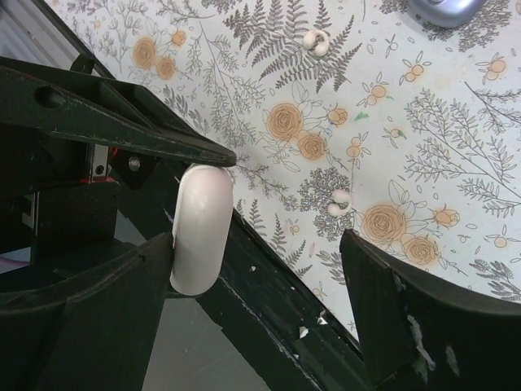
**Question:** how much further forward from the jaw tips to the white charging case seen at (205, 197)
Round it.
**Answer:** 0.01 m

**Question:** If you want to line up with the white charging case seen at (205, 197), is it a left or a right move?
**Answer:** left

